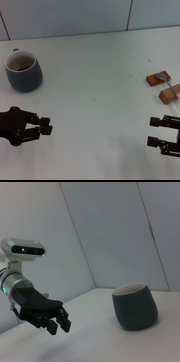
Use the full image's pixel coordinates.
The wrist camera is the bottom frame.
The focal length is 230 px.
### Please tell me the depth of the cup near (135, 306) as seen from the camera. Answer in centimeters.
Close to 49.8 centimeters.

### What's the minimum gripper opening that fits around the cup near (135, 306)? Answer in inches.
I'd estimate 3.5 inches.

